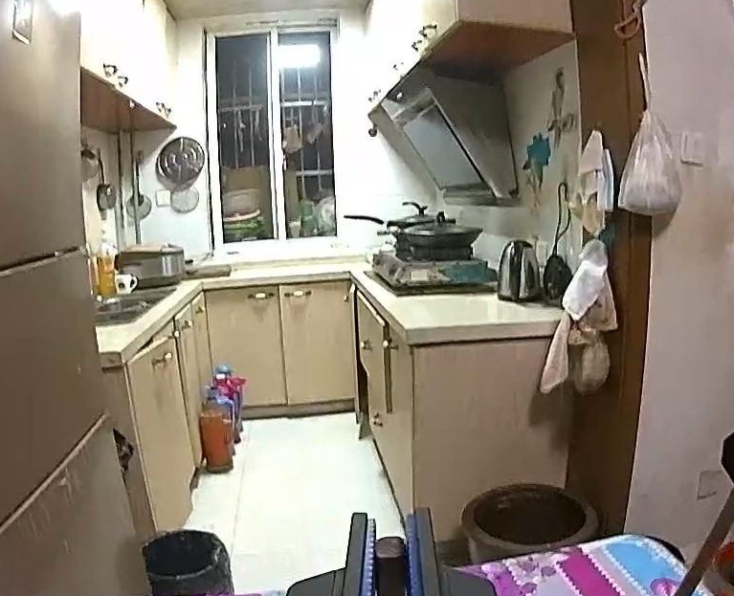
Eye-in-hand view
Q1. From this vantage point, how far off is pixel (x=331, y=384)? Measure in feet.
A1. 10.4 feet

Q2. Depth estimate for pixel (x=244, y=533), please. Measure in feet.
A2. 6.6 feet

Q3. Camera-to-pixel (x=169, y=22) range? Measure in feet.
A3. 9.6 feet

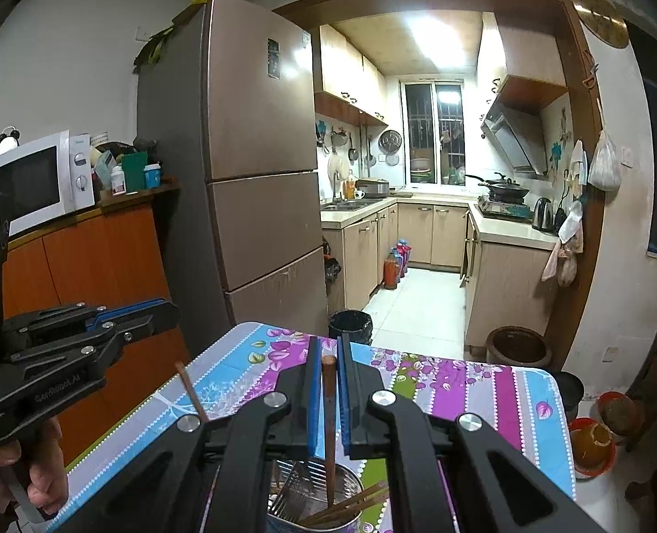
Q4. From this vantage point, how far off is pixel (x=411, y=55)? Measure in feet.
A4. 7.0 feet

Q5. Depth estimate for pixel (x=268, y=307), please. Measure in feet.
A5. 3.3 feet

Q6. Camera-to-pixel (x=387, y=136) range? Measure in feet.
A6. 10.0 feet

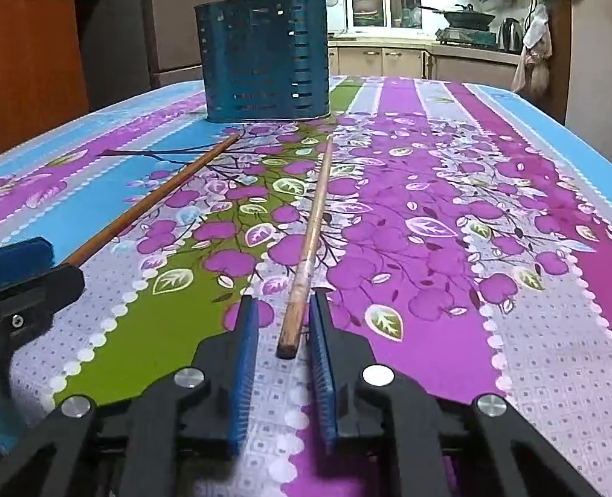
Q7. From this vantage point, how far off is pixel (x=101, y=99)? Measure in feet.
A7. 3.4 feet

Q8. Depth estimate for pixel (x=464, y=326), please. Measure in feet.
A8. 0.4 feet

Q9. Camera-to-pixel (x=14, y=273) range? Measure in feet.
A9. 0.5 feet

